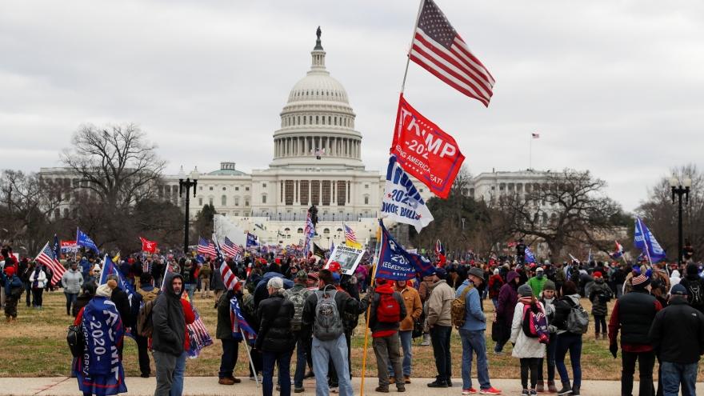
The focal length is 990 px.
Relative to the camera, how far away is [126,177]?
2490 inches

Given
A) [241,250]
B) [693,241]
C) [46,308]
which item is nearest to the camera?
[46,308]

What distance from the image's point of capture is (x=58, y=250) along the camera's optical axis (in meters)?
34.4

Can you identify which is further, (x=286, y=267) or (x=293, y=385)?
(x=286, y=267)

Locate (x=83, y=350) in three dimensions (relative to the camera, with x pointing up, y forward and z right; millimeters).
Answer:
(-1570, 10219, -2758)

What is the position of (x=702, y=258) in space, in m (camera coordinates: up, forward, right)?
(-3.12, 51.78, 18.23)

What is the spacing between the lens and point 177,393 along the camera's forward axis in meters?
10.5

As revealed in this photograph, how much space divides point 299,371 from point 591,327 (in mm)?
10521

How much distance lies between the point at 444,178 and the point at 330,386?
306 cm

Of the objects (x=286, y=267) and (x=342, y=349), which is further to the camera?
(x=286, y=267)

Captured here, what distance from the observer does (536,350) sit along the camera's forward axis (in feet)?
38.6

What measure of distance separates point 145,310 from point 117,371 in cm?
70

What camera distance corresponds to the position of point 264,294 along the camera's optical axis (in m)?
12.1

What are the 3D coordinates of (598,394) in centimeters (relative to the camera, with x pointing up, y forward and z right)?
(-241, 1220, 302)

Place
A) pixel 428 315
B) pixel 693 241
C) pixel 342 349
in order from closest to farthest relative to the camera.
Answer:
pixel 342 349, pixel 428 315, pixel 693 241

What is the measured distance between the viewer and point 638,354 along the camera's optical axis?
10977 millimetres

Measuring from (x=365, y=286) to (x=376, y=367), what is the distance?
711 inches

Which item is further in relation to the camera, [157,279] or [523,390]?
[157,279]

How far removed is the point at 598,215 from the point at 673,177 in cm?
2576

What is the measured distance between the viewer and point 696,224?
56312 mm

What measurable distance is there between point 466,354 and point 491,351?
449 cm

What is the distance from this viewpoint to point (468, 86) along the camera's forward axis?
1247 centimetres

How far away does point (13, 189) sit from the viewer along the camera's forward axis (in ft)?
213
